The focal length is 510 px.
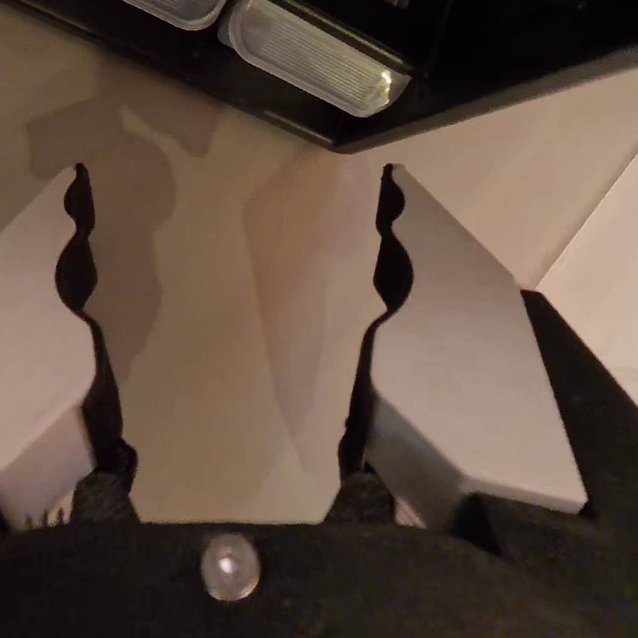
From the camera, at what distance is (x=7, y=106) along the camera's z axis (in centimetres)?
14.6

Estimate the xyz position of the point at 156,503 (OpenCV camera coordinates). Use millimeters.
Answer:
(-61, 62, 193)

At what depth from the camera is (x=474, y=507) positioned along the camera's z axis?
0.071m

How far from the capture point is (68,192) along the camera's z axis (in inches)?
4.09

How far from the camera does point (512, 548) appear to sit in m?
0.065

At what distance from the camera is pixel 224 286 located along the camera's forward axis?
0.192 meters

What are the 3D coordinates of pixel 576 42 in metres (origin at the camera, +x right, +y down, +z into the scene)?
(0.051, -0.057, 0.103)

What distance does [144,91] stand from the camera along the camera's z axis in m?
0.166

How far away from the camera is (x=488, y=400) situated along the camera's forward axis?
7.9cm

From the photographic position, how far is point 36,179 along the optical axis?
6.07 inches

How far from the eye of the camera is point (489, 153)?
0.798 feet

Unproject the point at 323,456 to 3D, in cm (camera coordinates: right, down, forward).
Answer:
(-0.2, 5.0, 22.3)
